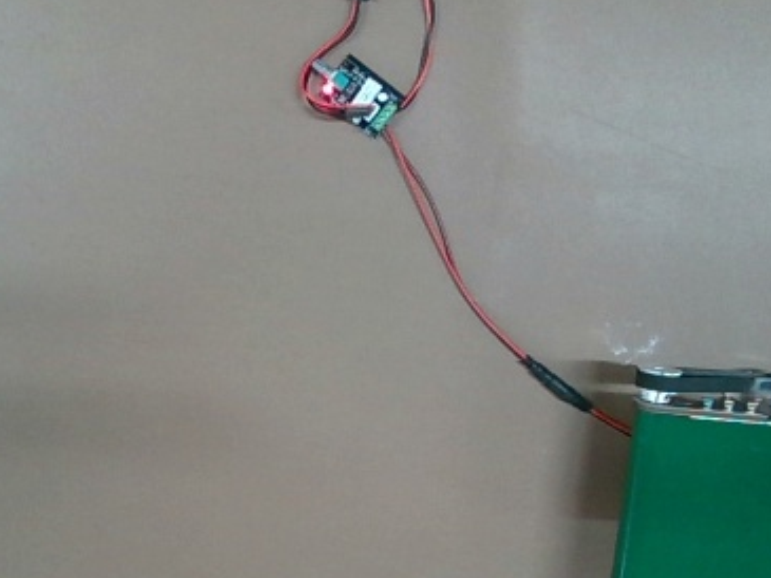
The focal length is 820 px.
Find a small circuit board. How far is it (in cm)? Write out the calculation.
Pixel: (368, 102)
Edge pixels: (331, 73), (390, 118)
Span in pixels = √((390 − 331)² + (118 − 73)²) = 74 px
Actual span ≈ 5.0 cm
Distance = focal length × actual span / span in pixels = 820 × 5.0 / 74 = 55.4 cm
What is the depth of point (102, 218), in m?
0.577
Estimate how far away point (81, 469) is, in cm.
60.1
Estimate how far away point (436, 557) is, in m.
0.607
